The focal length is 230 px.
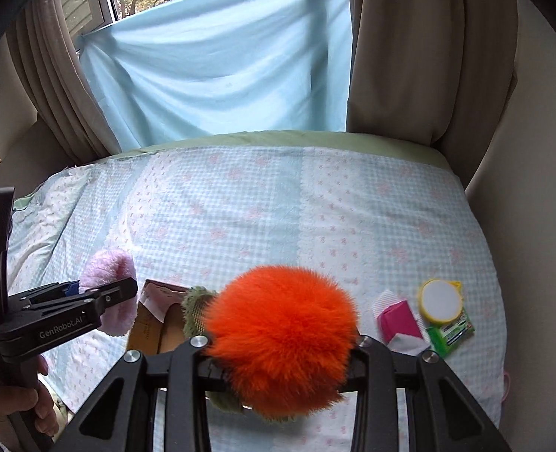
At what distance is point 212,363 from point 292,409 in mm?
33

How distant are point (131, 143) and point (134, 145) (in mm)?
26

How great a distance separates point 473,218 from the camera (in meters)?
0.482

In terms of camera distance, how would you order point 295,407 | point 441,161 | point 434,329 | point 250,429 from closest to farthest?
point 295,407
point 250,429
point 434,329
point 441,161

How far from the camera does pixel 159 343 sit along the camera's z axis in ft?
1.294

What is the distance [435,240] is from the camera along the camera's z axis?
18.47 inches

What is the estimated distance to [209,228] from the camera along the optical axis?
56.2cm

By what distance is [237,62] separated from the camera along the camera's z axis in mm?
743

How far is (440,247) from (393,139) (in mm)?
447

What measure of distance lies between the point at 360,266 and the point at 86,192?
1.112 m

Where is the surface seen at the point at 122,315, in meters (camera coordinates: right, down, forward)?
(-0.136, 0.075, 0.153)

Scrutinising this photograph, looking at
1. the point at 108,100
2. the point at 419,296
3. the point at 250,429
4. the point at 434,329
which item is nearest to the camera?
the point at 250,429

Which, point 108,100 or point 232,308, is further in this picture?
point 108,100

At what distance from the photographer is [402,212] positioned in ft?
1.712

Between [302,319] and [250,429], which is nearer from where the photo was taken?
[302,319]

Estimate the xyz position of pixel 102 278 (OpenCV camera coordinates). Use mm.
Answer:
(-148, 41, 146)

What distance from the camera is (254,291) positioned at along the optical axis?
9.0cm

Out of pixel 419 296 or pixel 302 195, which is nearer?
pixel 419 296

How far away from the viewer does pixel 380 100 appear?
0.623 metres

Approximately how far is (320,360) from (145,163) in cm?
93.5

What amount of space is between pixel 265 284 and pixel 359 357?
0.159ft

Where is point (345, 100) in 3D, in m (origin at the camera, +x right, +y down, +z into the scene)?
(0.278, -0.528, 0.821)

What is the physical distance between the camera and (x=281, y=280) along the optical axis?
0.095 meters
